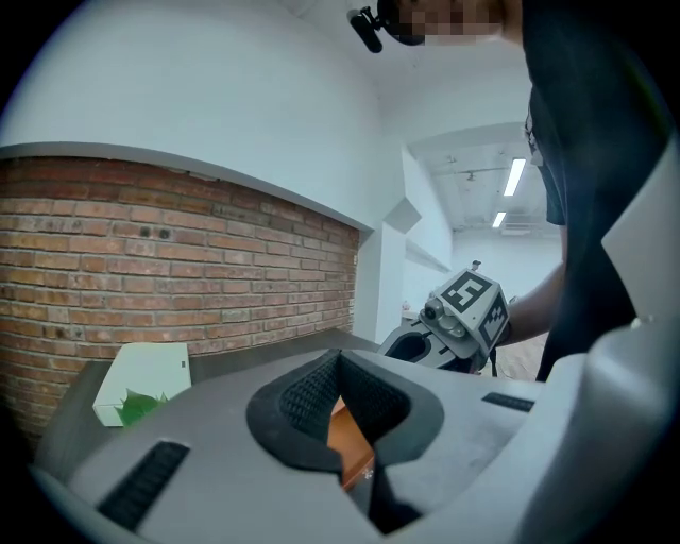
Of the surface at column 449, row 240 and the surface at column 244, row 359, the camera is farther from the surface at column 449, row 240.
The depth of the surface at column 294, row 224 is 78.5 cm.
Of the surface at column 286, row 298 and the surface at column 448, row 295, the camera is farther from the surface at column 286, row 298.
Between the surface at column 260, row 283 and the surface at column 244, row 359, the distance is 32.6 cm.
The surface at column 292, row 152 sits 58.5 cm from the camera.
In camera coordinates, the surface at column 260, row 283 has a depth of 67.0 cm.
